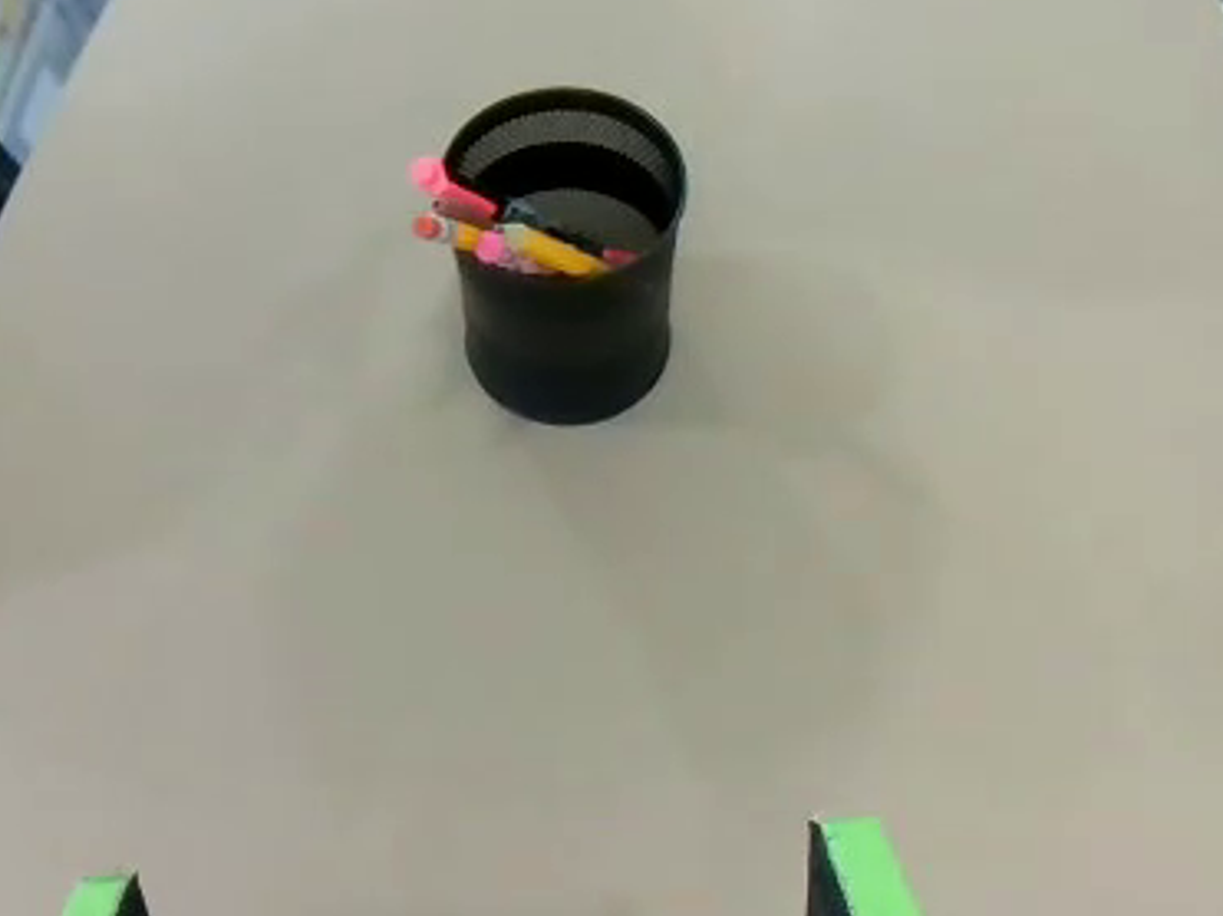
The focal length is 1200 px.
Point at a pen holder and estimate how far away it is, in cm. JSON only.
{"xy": [565, 347], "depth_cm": 40.9}
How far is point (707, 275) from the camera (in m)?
0.480
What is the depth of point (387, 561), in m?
0.448
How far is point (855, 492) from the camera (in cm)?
43.9
